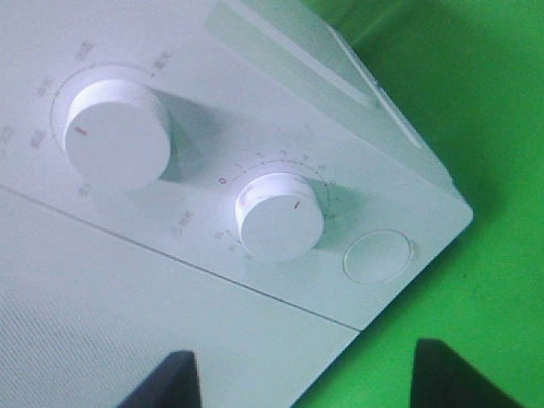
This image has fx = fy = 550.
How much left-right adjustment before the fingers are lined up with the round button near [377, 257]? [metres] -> Right by 0.044 m.
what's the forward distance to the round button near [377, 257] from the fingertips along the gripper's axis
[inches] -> About 5.7 in.
